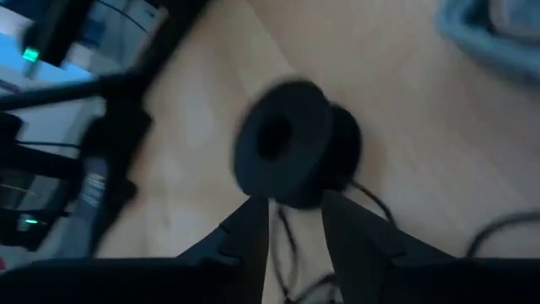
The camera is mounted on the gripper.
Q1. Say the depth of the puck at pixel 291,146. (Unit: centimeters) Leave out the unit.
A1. 13.3

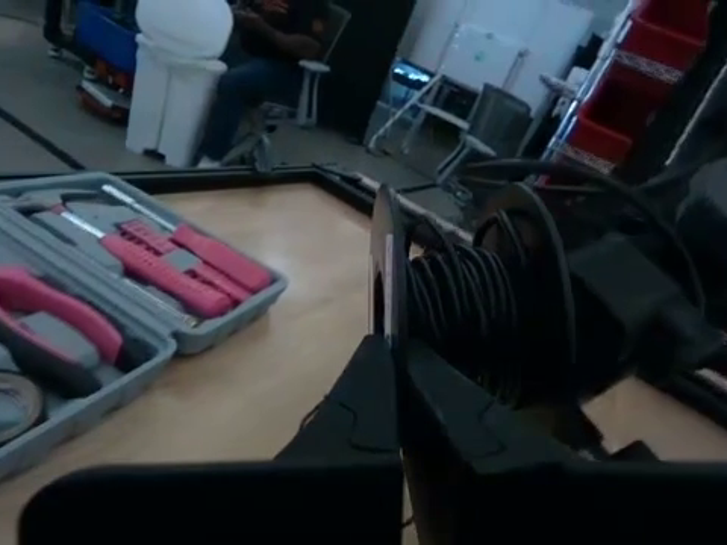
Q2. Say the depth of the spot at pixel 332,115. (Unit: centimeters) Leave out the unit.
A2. 392.2

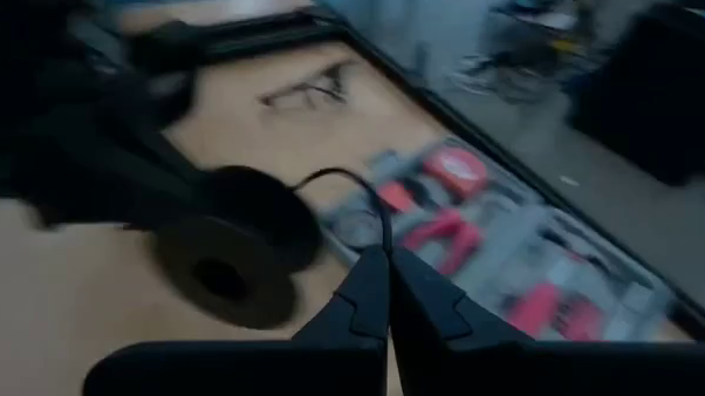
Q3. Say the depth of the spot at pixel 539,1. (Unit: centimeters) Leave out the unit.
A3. 247.4

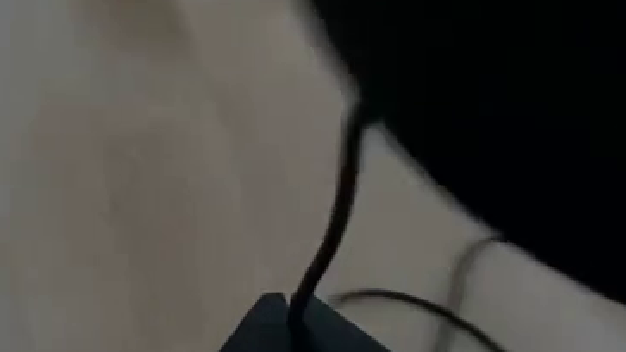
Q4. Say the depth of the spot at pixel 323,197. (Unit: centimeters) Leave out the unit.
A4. 19.3

